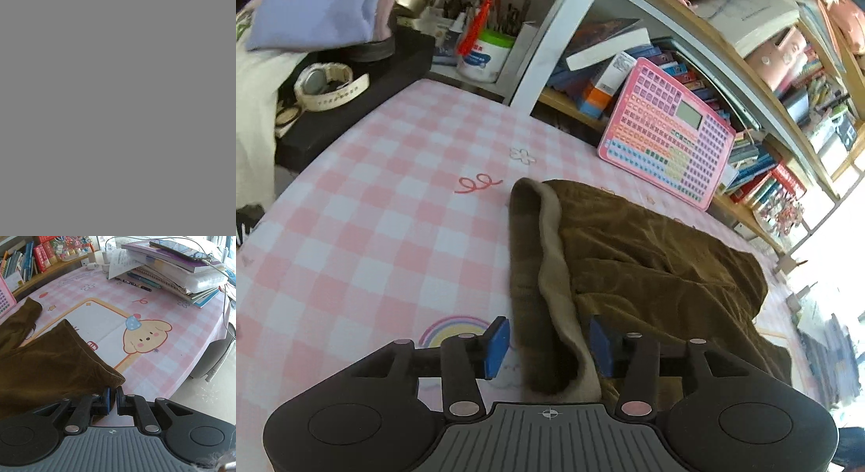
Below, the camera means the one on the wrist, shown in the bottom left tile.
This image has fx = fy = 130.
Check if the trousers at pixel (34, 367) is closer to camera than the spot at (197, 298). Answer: Yes
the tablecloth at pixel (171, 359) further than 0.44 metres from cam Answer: No
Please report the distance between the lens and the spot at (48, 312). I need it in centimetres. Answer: 31.4 centimetres
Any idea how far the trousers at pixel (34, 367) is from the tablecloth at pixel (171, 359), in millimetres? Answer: 211 millimetres
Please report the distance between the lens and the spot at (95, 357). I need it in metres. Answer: 0.173 metres
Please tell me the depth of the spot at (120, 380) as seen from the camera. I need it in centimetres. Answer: 14.5 centimetres
